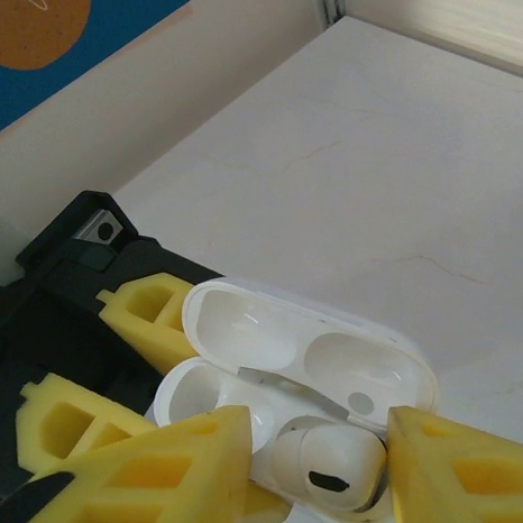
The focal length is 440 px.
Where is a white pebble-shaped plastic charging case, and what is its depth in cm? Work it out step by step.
Location: (287, 356)
Opposite edges: (263, 486), (327, 307)
Apparent size = √((327 − 263)² + (486 − 307)²) = 190 px
Real size ≈ 3.9 cm
Depth = focal length × real size / apparent size = 440 × 3.9 / 190 = 9.0 cm
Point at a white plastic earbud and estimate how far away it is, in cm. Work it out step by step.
Location: (330, 465)
Opposite edges: (275, 445), (379, 480)
Apparent size = √((379 − 275)² + (480 − 445)²) = 110 px
Real size ≈ 2.2 cm
Depth = focal length × real size / apparent size = 440 × 2.2 / 110 = 8.8 cm
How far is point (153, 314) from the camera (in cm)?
12.1
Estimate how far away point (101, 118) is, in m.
0.620
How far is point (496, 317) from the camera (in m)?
0.417
